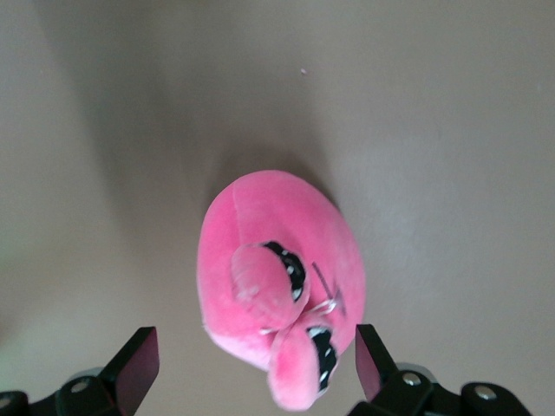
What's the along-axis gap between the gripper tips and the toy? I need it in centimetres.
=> Approximately 3.3 cm
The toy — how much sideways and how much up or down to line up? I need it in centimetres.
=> Right: 1.3 cm and up: 1.4 cm
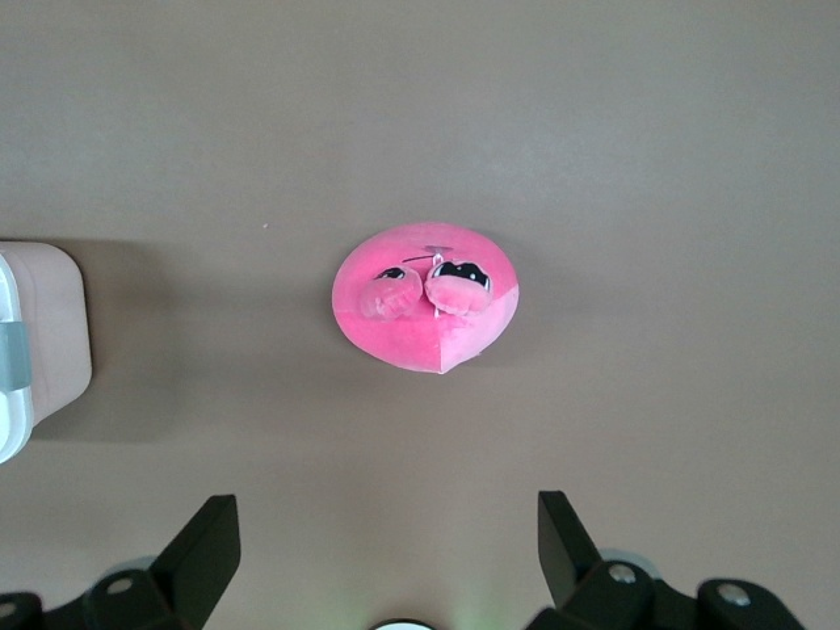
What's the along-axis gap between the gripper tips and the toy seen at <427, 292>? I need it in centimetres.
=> Approximately 27.0 cm
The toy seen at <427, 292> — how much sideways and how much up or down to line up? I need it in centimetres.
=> Right: 1.7 cm and up: 5.0 cm
